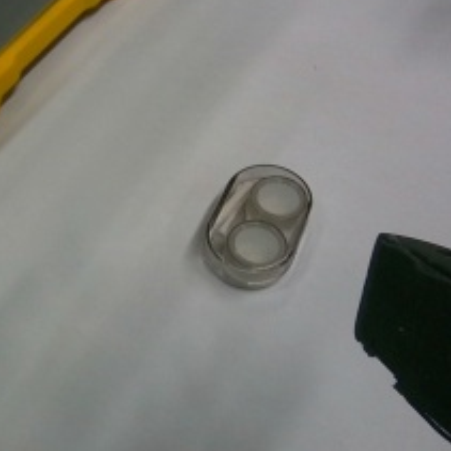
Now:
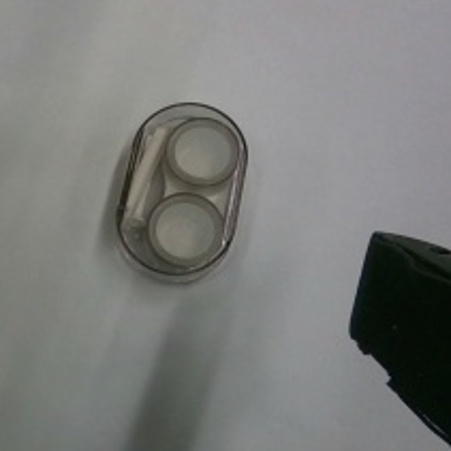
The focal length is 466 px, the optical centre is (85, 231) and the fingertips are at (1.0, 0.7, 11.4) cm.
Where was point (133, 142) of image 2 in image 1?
[227, 185]
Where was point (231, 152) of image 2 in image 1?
[300, 201]
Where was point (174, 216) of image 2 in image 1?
[250, 235]
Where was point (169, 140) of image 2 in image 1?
[254, 187]
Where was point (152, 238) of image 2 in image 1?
[231, 244]
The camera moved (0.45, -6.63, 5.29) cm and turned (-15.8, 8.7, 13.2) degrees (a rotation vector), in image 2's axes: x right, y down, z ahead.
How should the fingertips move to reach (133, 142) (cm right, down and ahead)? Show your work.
Same point in image 1: (227, 185)
Lens distortion: small
With the camera's turn undone = (227, 185) rotated by (15.8, -8.7, -13.2) degrees = (131, 27)
Shift in y = 27 - 142 = -115 px
Pixels from centre = 27 - 231 = -204 px
Depth = (focal length × move down - pixels from centre × move ahead) / shift = (466 × (-6.63) - (-204) × 5.29) / (-115) = (-3089.58 - (-1079.16)) / (-115) = -2010.42 / (-115) = 17.5 cm
Right of the camera = (x - centre x) × depth / focal length = (133 - 85) × 17.5 / 466 = 1.8 cm
Down from the camera = (y - centre y) × depth / focal length = (142 - 231) × 17.5 / 466 = -3.3 cm
Offset = (right, down, depth) - fingertips = (1.8, -3.3, 17.5) - (1.0, 0.7, 11.4) = (0.8, -4.0, 6.1) cm
Between the fingers? no
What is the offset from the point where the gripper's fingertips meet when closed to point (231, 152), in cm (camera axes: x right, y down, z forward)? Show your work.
Same point in image 1: (300, 201)
Lens distortion: small
With the camera's turn undone = (300, 201) rotated by (15.8, -8.7, -13.2) degrees = (204, 30)
Shift in y = 30 - 152 = -122 px
Pixels from centre = 30 - 231 = -201 px
Depth = (focal length × move down - pixels from centre × move ahead) / shift = (466 × (-6.63) - (-201) × 5.29) / (-122) = (-3089.58 - (-1063.29)) / (-122) = -2026.29 / (-122) = 16.6 cm
Right of the camera = (x - centre x) × depth / focal length = (231 - 85) × 16.6 / 466 = 5.2 cm
Down from the camera = (y - centre y) × depth / focal length = (152 - 231) × 16.6 / 466 = -2.8 cm
Offset = (right, down, depth) - fingertips = (5.2, -2.8, 16.6) - (1.0, 0.7, 11.4) = (4.2, -3.5, 5.2) cm
Between the fingers? no
